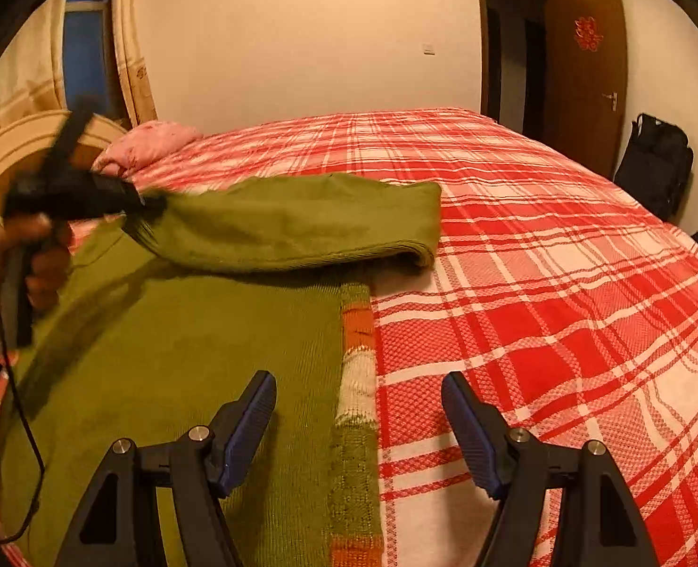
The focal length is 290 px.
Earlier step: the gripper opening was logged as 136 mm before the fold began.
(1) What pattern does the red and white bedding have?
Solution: Plaid
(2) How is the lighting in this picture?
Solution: The scene is lit by warm, yellowish indoor light.
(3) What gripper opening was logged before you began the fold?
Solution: 136 mm
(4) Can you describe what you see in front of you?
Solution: A green knitted garment is laid out on a bed with red and white bedding, partly folded over, while a hand at the left holds a black gripper device to it.
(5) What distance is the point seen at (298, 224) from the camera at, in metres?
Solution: 0.221
